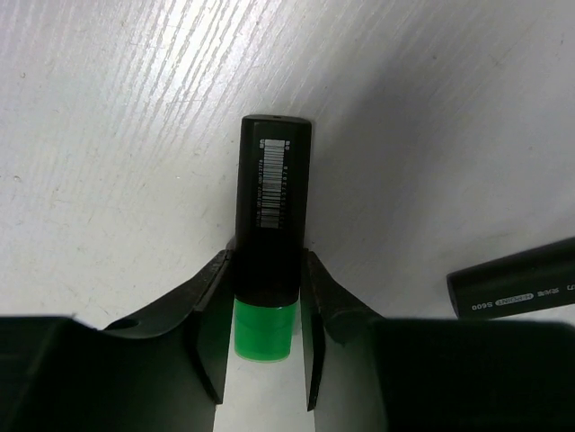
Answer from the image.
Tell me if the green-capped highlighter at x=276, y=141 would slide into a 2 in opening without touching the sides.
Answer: Yep.
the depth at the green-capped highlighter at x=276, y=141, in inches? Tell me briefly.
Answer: The estimated depth of the green-capped highlighter at x=276, y=141 from the camera is 5 in.
